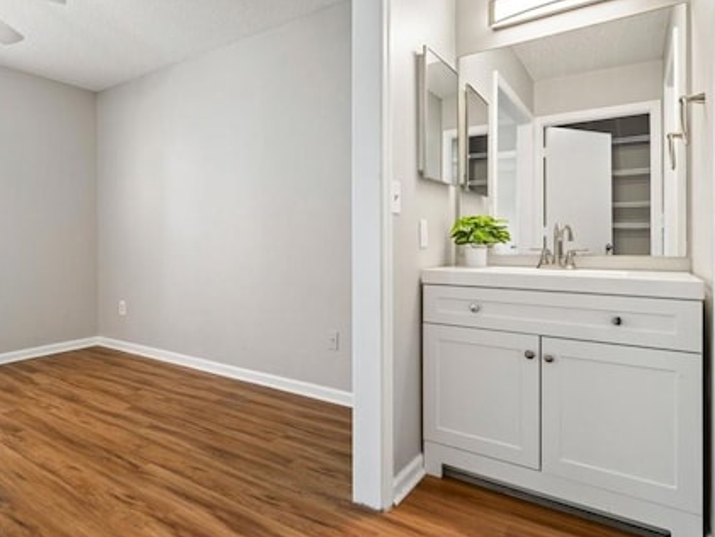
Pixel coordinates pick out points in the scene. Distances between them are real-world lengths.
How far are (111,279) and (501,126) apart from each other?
143 inches

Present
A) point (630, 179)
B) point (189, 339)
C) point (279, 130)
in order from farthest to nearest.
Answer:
point (189, 339), point (279, 130), point (630, 179)

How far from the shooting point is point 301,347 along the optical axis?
10.2 feet

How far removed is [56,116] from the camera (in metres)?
3.92

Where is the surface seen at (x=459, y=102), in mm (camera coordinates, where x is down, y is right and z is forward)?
(-827, 496, 2340)

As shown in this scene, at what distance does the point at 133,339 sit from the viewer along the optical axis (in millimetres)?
4060

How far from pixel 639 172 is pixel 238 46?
2669mm

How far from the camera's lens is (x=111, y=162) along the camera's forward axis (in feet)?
13.6

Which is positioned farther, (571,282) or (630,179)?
(630,179)

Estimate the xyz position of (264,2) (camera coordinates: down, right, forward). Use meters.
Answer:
(-1.64, -0.58, 2.77)

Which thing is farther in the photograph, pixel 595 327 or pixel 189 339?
pixel 189 339

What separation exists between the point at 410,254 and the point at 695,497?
1.21 meters

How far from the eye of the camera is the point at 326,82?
291 centimetres

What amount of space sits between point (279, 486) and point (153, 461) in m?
0.63

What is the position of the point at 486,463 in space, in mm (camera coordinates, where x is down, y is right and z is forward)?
(762, 498, 1921)

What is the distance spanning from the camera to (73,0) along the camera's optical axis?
2.65 m

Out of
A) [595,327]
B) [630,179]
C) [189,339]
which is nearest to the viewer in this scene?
[595,327]

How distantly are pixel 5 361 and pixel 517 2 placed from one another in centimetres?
437

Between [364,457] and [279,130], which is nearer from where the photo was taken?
[364,457]

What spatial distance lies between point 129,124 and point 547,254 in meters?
3.60

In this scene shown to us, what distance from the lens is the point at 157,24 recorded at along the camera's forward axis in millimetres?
2978

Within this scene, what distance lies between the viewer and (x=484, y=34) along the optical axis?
7.76ft

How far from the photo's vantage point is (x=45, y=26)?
2.92 m
